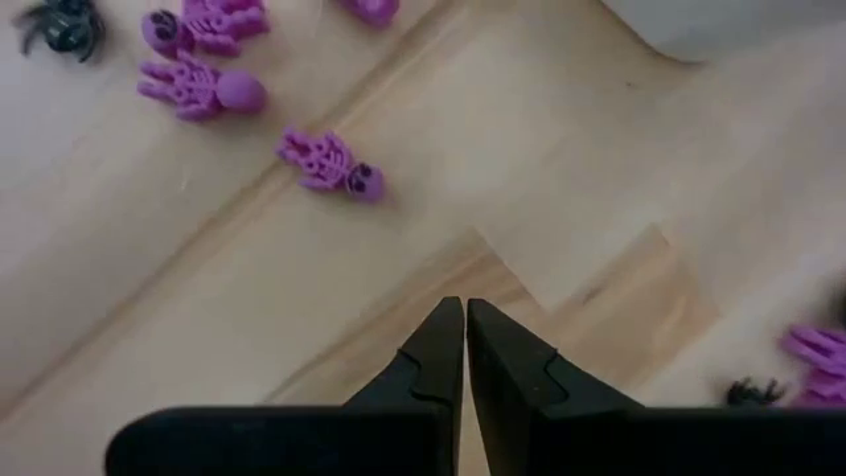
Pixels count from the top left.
[request] Give the sideways, vertical and forward/back distances from the fingertips to the purple skeleton at (321, 156). Answer in a sentence.
[reply] The move is 4cm to the left, 3cm up and 4cm forward.
[request] For a straight-on approach to the black spider at (744, 396), what lateral and vertical repositioning does the gripper need first? Tell me briefly.
[reply] 10cm to the right and 5cm down.
[request] Robot, how far forward along the tool axis is the black spider at (744, 396) from your fingertips? Tell me briefly.
[reply] Approx. 3cm.
